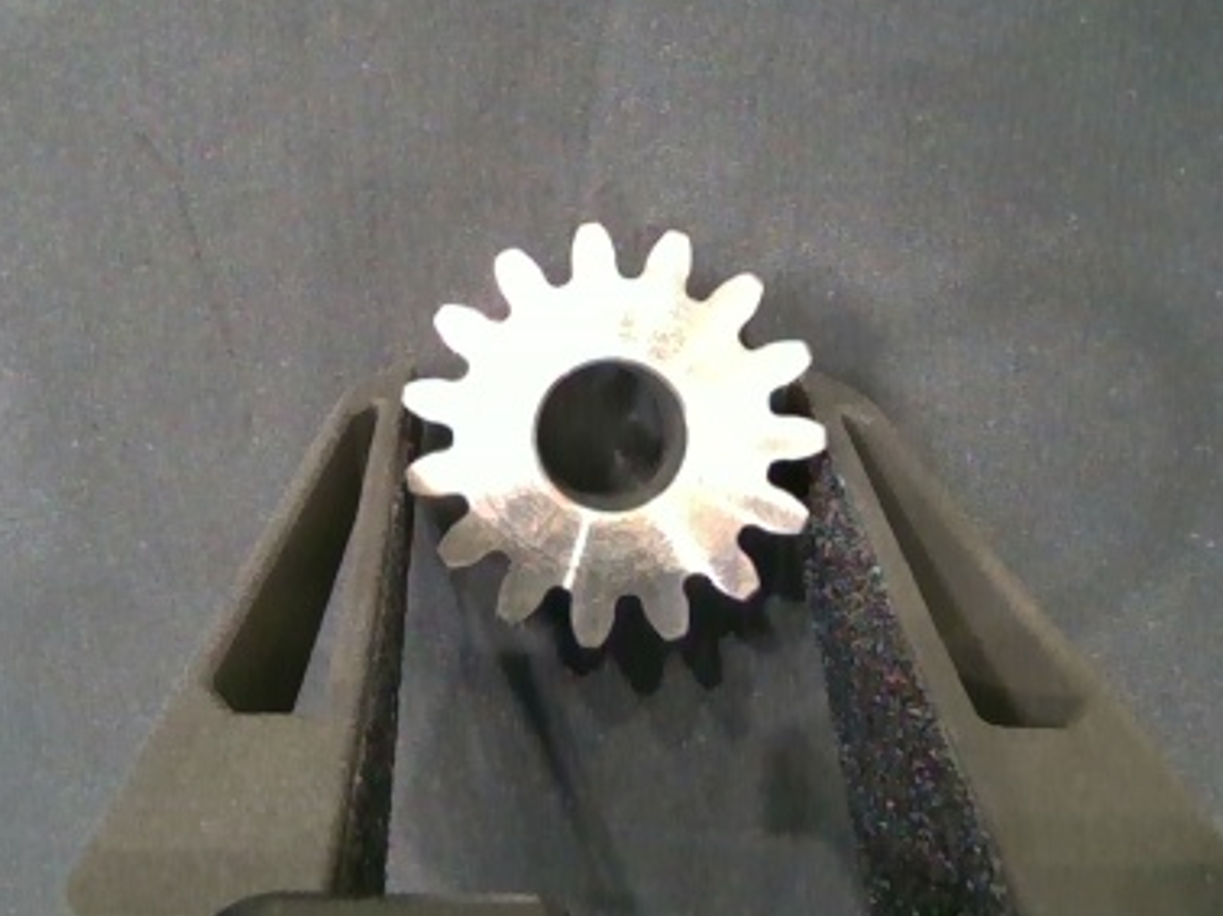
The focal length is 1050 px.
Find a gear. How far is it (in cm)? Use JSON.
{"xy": [622, 435], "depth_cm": 12.3}
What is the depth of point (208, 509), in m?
0.134
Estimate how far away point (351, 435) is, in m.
0.110
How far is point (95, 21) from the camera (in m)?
0.131
